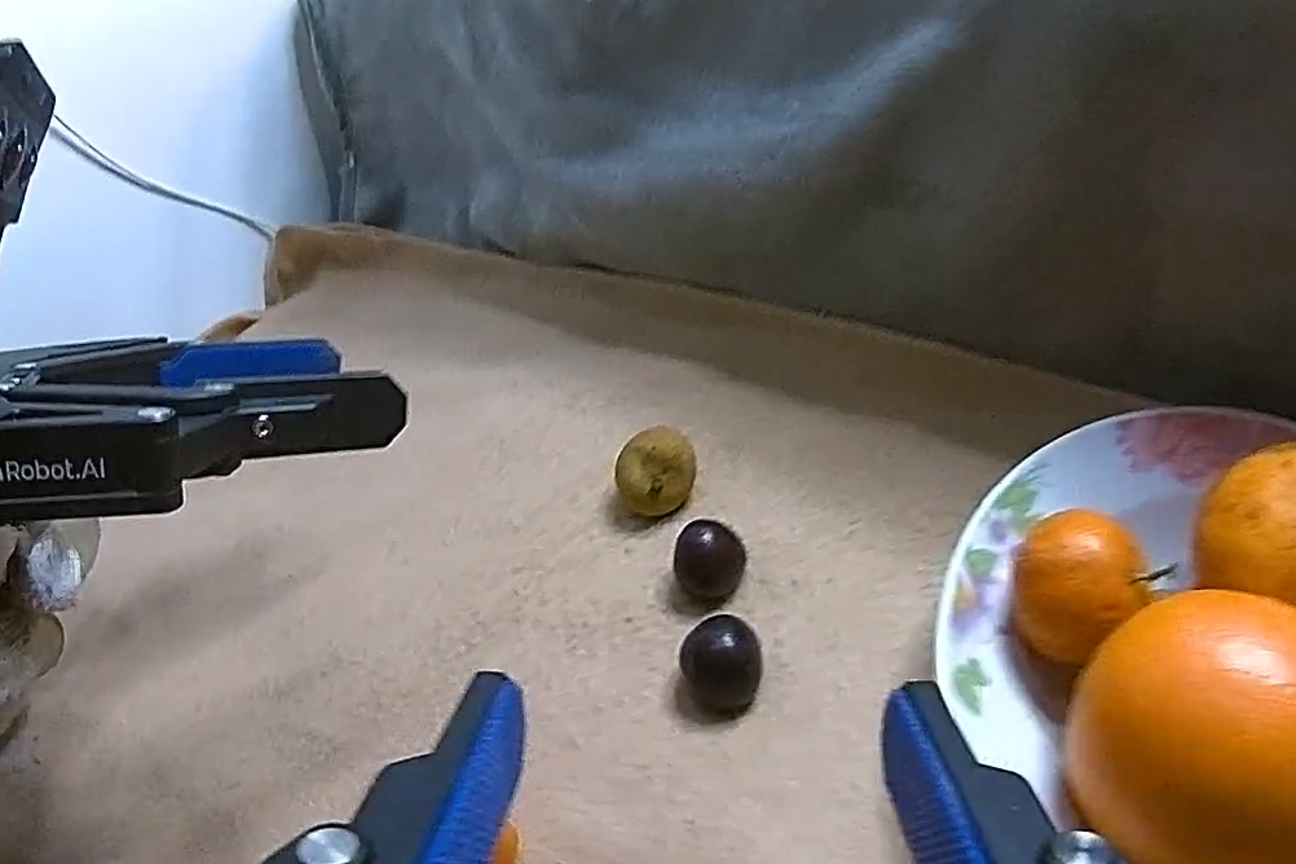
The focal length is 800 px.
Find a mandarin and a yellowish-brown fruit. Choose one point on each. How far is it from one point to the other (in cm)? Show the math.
Mandarin: pixel (1079, 582), depth: about 16.5 cm
Yellowish-brown fruit: pixel (655, 472), depth: about 25.5 cm
Offset across the image: about 10.3 cm
Depth offset = 25.5 - 16.5 = 9.0 cm
Total distance = sqrt(offset across the image^2 + depth offset^2) = sqrt(10.3^2 + 9.0^2) = 13.7 cm
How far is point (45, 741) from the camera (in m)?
0.23
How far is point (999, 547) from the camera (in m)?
0.20
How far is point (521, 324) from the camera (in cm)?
36.4
